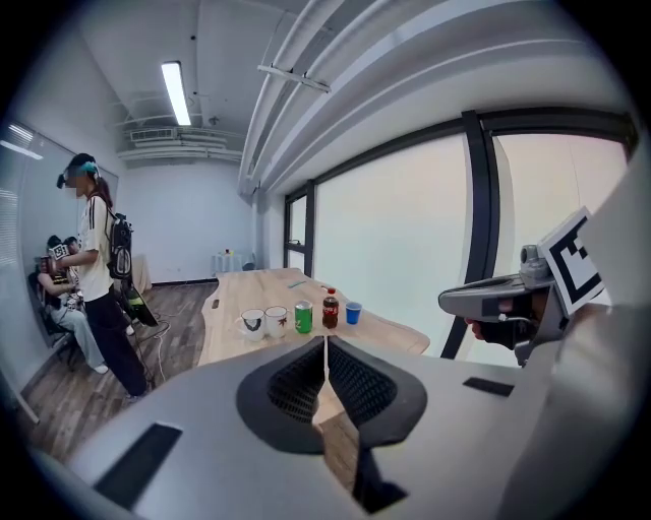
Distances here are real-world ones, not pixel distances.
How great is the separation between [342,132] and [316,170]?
2.214 ft

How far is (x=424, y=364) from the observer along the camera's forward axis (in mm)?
63

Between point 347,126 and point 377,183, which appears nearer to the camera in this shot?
point 347,126

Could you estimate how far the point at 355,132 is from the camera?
80.8 cm

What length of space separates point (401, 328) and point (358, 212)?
3.271ft

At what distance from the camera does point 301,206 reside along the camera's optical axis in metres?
2.19

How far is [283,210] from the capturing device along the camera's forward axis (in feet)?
8.43

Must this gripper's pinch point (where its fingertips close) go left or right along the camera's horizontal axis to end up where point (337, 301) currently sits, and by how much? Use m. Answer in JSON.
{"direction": "right", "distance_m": 0.038}

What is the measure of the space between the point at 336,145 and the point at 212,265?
2647 mm

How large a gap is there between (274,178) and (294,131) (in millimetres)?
1137

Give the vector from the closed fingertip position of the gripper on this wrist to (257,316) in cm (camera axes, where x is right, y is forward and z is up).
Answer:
(-22.7, 35.6, -12.6)

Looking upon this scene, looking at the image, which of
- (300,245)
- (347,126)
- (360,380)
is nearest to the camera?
(360,380)

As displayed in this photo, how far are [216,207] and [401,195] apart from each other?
11.047ft

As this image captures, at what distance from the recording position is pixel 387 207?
103.8 centimetres

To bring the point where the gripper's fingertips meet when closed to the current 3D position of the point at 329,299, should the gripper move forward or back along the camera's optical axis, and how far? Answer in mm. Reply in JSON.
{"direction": "forward", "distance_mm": 458}

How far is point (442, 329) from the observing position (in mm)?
732

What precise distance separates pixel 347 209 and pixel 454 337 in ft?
4.14

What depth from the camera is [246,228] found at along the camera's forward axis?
3107 mm

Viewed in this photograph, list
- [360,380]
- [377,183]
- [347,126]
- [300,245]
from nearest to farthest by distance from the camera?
[360,380], [347,126], [377,183], [300,245]

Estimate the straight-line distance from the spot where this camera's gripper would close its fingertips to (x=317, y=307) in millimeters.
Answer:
670

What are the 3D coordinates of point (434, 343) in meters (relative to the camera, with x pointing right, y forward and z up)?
(0.676, 0.766, -0.507)

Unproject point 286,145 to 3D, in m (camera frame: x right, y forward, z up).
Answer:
(-0.410, 1.387, 1.237)

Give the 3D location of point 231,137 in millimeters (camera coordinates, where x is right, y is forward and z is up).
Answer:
(-1859, 2289, 2477)

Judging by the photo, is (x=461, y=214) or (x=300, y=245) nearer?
(x=461, y=214)

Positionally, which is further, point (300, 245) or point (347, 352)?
point (300, 245)

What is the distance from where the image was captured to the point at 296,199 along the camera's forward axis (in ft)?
7.47

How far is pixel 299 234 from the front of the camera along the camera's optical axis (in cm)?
230.5
